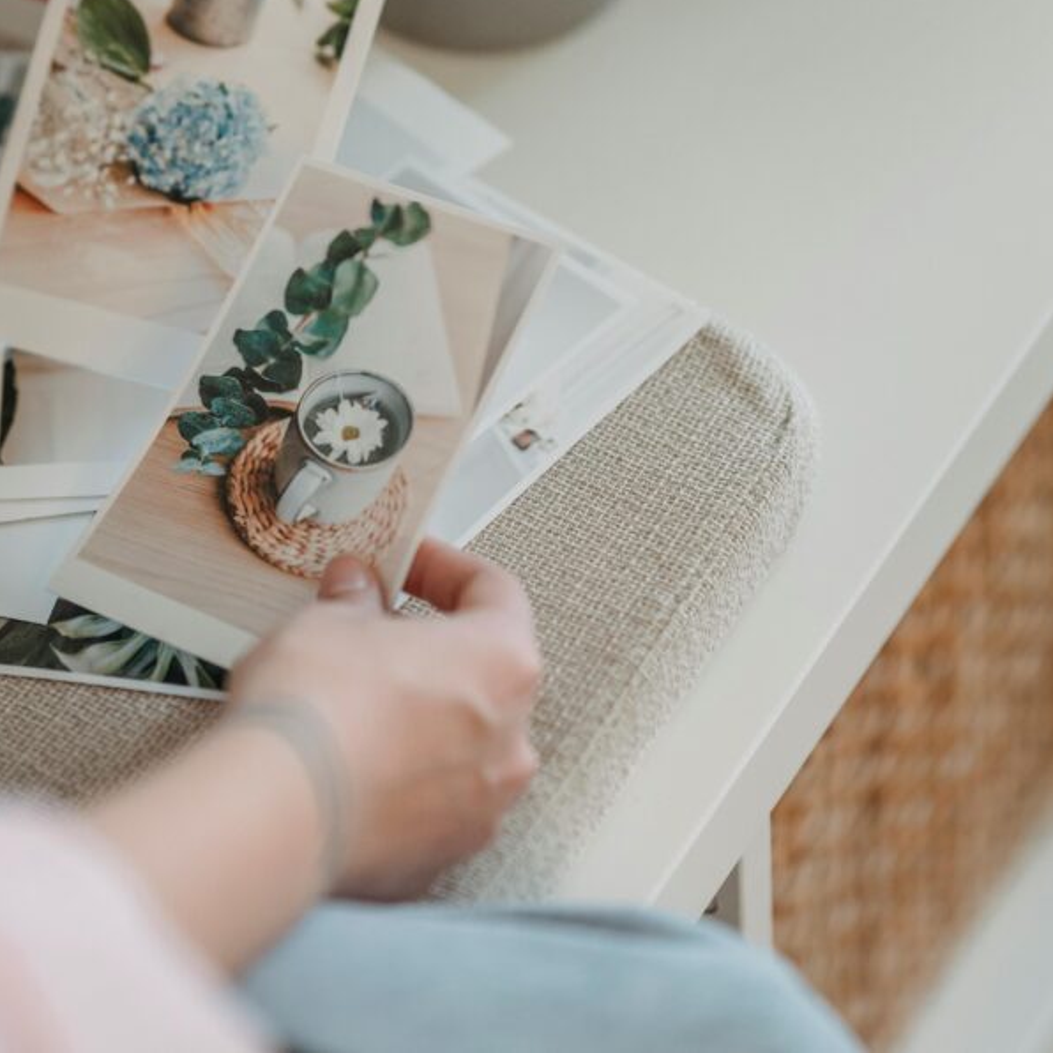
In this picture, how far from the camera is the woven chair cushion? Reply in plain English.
The distance from the camera to the woven chair cushion is 796 millimeters.
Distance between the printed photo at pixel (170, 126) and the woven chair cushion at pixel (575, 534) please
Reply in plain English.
The distance of the printed photo at pixel (170, 126) from the woven chair cushion at pixel (575, 534) is about 196 millimeters.
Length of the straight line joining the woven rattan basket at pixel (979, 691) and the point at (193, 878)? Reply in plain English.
The vector from the woven rattan basket at pixel (979, 691) to the point at (193, 878) has a length of 540 millimeters.
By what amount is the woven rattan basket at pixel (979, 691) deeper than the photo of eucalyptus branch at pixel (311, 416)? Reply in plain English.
From the camera, the woven rattan basket at pixel (979, 691) is more distant than the photo of eucalyptus branch at pixel (311, 416) by 308 millimeters.
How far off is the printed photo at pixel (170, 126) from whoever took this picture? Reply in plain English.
The photo places the printed photo at pixel (170, 126) at a depth of 870 millimeters.
